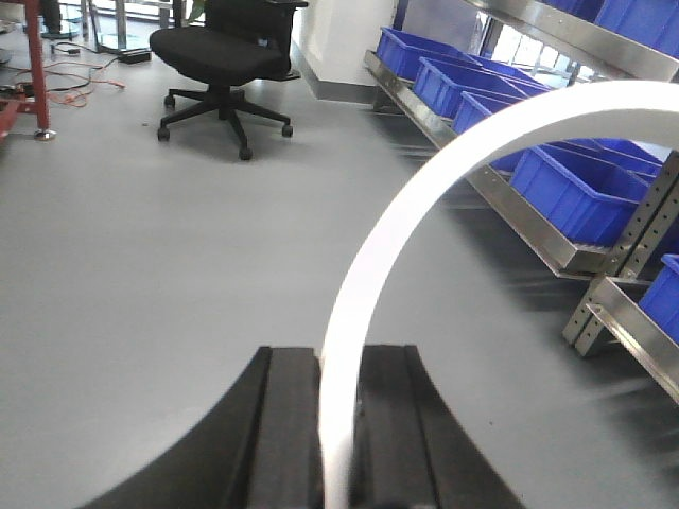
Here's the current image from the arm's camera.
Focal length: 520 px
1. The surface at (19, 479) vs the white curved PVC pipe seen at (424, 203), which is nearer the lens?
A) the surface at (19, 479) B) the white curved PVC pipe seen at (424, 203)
B
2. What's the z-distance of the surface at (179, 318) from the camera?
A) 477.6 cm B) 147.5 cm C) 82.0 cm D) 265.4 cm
B
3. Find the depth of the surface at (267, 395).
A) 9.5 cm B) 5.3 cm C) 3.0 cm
A
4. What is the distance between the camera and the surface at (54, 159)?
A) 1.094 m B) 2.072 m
B
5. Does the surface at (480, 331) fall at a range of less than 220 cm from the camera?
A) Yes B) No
A
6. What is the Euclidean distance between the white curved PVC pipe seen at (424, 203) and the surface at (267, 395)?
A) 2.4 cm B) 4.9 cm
B
